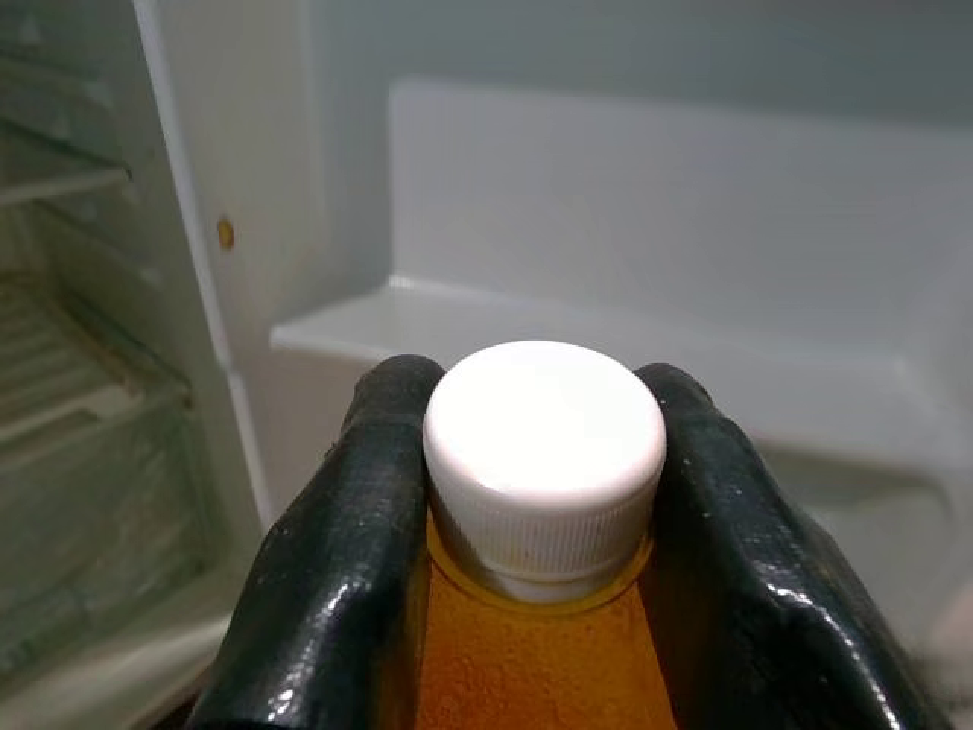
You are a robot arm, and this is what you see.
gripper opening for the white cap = 2.5 centimetres.
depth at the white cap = 7.0 centimetres.
